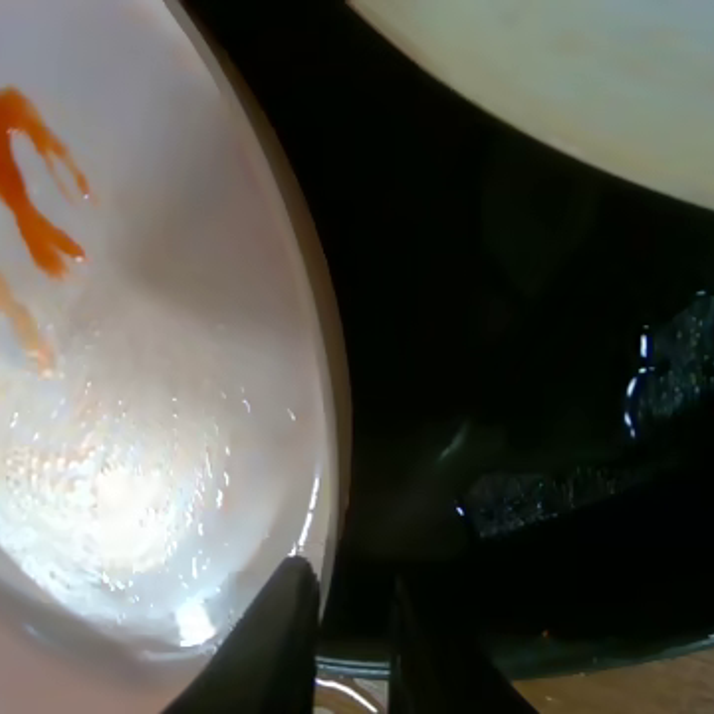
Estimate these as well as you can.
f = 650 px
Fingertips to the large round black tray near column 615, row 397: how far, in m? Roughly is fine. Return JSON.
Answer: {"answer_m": 0.05}
